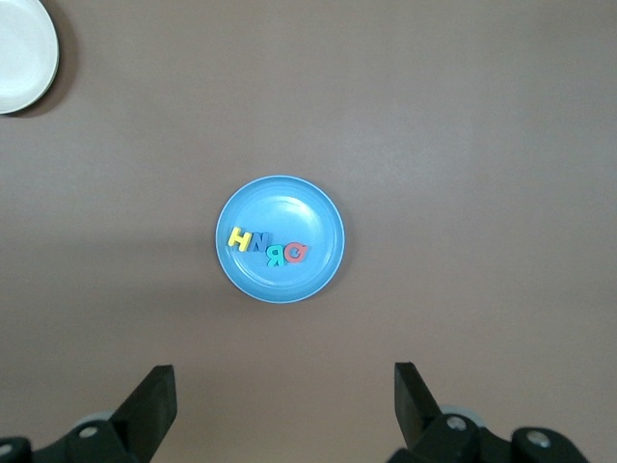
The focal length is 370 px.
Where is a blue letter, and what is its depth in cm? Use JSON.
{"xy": [261, 243], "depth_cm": 59.0}
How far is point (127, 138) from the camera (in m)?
0.583
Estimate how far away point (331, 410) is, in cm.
62.8
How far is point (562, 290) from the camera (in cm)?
60.1
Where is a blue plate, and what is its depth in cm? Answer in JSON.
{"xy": [289, 203], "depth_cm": 58.5}
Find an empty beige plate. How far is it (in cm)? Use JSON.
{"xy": [19, 57], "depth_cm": 56.7}
